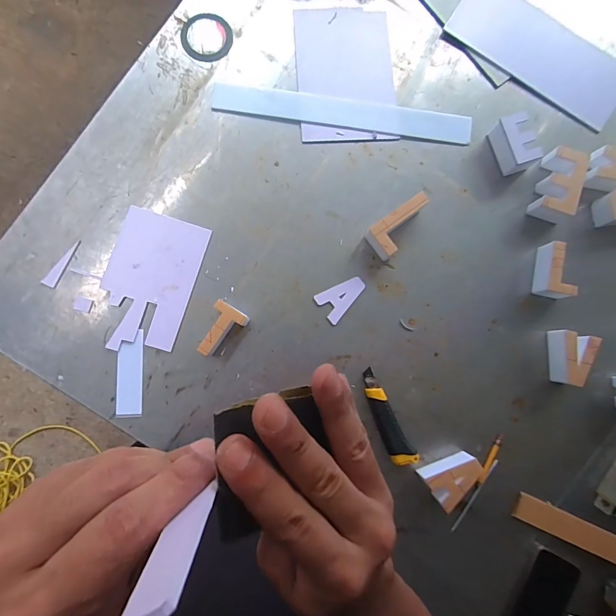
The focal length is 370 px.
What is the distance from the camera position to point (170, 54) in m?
0.651

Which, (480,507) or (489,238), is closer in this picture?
(480,507)

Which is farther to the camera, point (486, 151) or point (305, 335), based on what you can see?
point (486, 151)

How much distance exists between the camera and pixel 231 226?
2.038ft

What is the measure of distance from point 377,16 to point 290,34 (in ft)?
0.544

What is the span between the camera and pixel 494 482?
58.9cm

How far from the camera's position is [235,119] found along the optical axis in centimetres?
64.5

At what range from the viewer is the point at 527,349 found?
2.075 feet

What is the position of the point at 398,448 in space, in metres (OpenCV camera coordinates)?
(0.142, 0.221, 0.581)

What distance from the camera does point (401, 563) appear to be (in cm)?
61.3

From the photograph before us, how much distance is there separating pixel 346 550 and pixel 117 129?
27.97 inches

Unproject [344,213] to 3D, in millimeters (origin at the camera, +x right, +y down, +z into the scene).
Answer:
(63, -162, 636)

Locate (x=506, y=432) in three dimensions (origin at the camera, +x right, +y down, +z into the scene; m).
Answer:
(0.327, 0.206, 0.610)

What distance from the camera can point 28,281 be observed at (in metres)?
0.594

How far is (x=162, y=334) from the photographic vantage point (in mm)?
596

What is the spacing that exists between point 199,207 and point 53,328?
305 millimetres

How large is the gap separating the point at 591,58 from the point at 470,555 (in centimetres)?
90.4

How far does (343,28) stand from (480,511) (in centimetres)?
85.2

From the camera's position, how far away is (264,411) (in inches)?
5.93

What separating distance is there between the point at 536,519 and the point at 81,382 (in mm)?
761

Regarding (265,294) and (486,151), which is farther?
(486,151)
